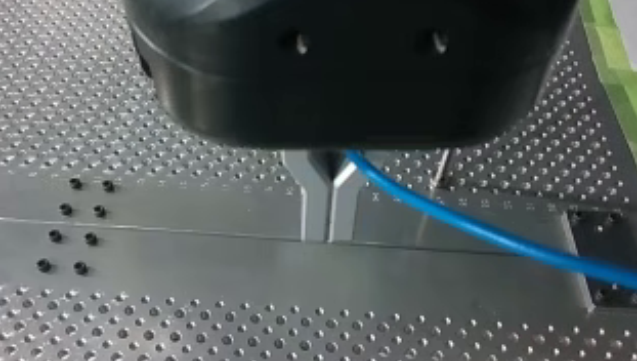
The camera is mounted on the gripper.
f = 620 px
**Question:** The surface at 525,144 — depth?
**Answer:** I'd estimate 25.1 inches.

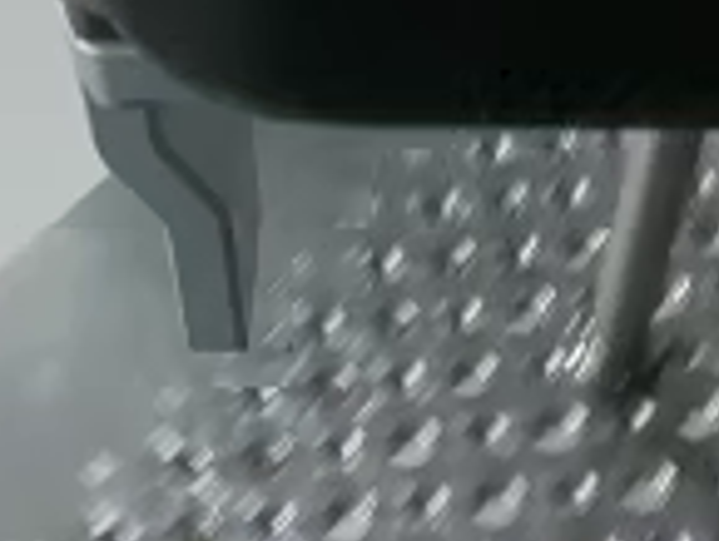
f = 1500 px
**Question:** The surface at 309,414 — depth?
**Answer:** I'd estimate 11.5 inches.

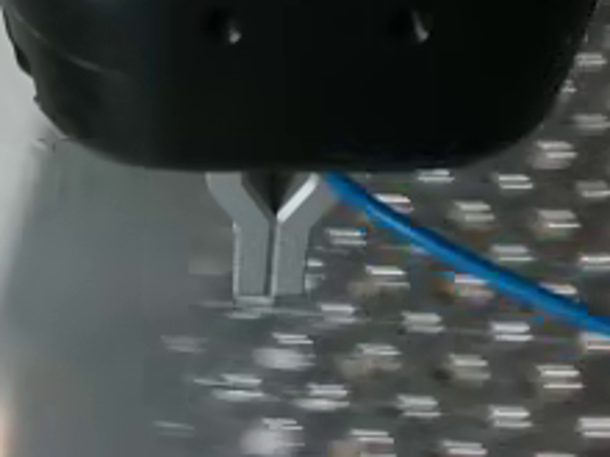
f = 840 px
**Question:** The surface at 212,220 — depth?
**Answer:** I'd estimate 8.3 inches.

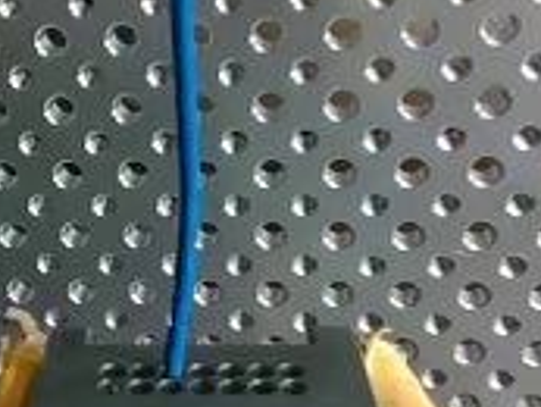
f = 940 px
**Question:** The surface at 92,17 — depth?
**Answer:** I'd estimate 10.1 inches.

